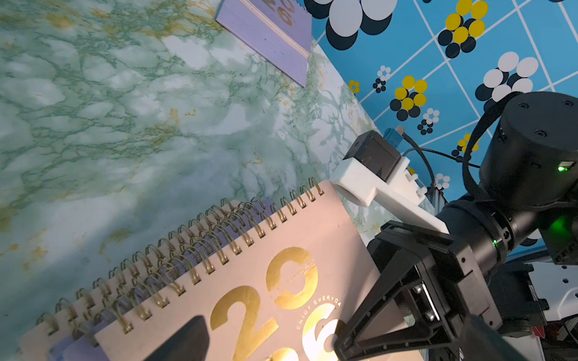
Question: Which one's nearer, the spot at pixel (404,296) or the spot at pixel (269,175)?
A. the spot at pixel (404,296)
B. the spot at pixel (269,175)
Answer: A. the spot at pixel (404,296)

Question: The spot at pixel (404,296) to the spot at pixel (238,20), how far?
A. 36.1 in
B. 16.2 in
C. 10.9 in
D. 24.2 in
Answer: B. 16.2 in

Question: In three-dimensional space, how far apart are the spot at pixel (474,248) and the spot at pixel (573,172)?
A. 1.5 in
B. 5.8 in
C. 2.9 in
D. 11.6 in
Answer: C. 2.9 in

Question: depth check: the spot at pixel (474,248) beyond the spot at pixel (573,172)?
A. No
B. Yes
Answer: B. Yes

